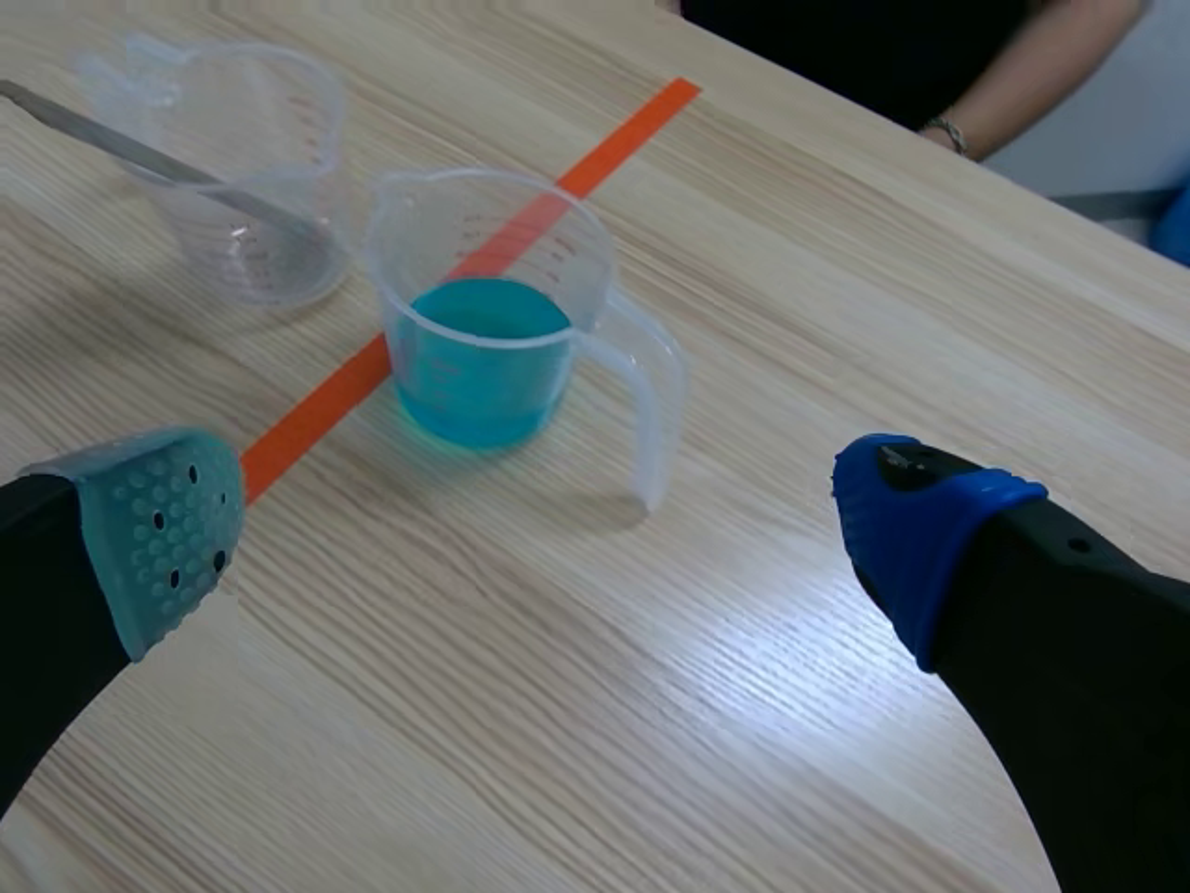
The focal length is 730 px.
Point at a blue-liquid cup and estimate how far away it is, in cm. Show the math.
Location: (489, 265)
Opposite edges: (486, 447), (570, 197)
Apparent span = √((570 − 486)² + (447 − 197)²) = 264 px
True span ≈ 11.2 cm
Depth = focal length × true span ÷ apparent span = 730 × 11.2 ÷ 264 = 31.0 cm
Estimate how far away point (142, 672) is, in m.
0.266
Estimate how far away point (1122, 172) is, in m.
1.280
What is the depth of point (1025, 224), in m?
0.458
